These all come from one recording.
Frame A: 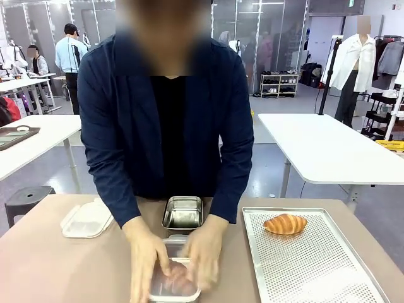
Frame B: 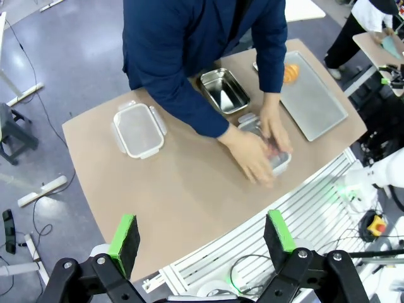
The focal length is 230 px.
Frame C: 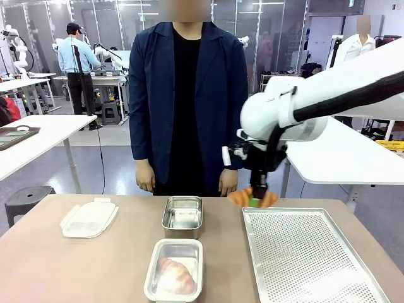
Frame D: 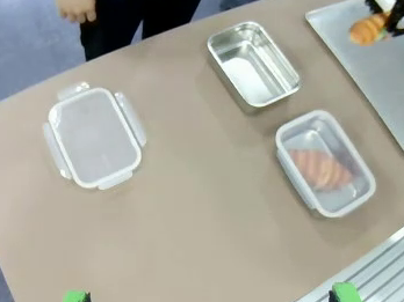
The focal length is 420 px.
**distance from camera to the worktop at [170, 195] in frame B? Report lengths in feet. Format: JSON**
{"result_ft": 2.3}

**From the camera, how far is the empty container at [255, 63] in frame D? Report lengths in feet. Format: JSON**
{"result_ft": 2.9}

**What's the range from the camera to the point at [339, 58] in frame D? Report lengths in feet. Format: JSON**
{"result_ft": 2.9}

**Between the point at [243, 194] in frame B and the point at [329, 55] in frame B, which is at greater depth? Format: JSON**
{"result": "point at [329, 55] in frame B"}

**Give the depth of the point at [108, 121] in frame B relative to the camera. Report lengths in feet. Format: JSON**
{"result_ft": 2.5}

